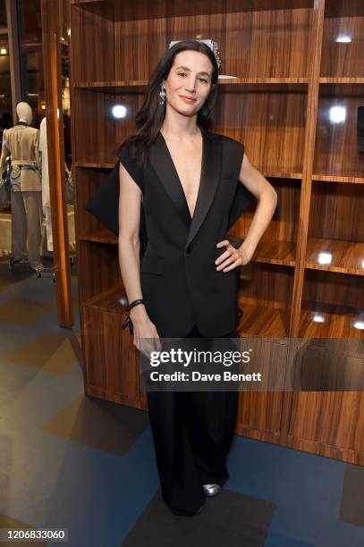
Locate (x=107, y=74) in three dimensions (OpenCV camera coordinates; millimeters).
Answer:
(-401, -1076, 2766)

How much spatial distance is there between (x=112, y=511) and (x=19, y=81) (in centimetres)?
510

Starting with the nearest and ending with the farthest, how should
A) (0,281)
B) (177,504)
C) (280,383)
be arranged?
(177,504), (280,383), (0,281)

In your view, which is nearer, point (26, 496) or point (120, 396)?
point (26, 496)

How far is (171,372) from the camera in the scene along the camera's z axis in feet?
6.84

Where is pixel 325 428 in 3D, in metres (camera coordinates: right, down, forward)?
(0.70, 0.75, 2.48)

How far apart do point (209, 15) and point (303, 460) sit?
2.26m

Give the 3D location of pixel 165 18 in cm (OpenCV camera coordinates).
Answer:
(-8, -133, 266)

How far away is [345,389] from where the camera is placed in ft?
7.85

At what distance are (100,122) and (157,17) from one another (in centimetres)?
61

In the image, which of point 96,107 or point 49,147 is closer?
point 96,107

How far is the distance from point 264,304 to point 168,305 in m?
1.06

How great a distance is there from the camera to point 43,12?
3.35m

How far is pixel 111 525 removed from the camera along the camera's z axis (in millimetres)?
2059

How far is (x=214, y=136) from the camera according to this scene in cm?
203

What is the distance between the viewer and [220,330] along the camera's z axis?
2018mm

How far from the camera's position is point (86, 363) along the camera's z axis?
2957 mm

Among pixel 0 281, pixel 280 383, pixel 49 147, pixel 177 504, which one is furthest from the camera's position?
pixel 0 281

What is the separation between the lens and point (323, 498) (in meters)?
2.23

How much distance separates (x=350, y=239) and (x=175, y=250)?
1147 millimetres

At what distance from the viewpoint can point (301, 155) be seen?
2.58 m

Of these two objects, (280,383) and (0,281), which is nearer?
(280,383)

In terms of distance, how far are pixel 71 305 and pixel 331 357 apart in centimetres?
221
